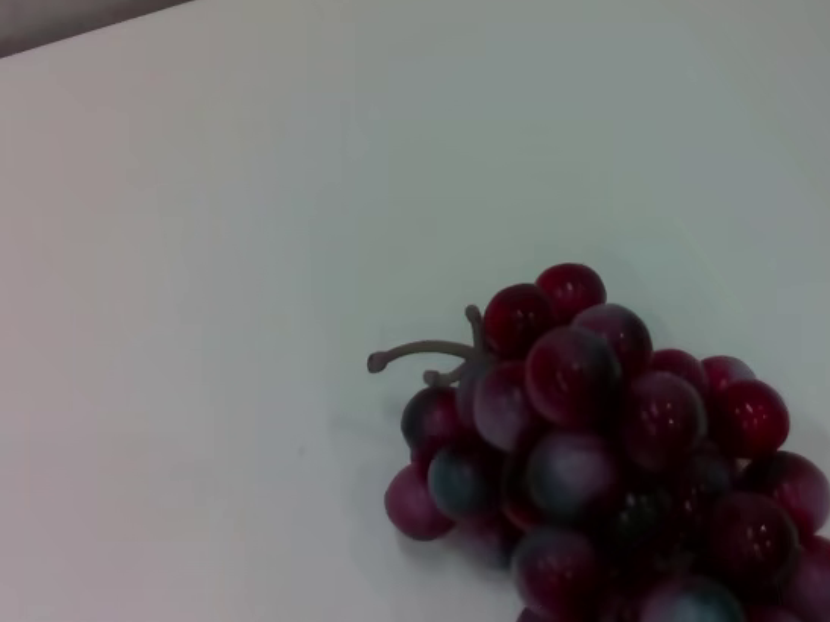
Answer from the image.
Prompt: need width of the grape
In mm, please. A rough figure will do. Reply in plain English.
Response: The true width of the grape is 19 mm.

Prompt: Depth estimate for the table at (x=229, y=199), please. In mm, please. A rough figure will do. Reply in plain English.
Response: The camera sees the table at a depth of 300 mm.

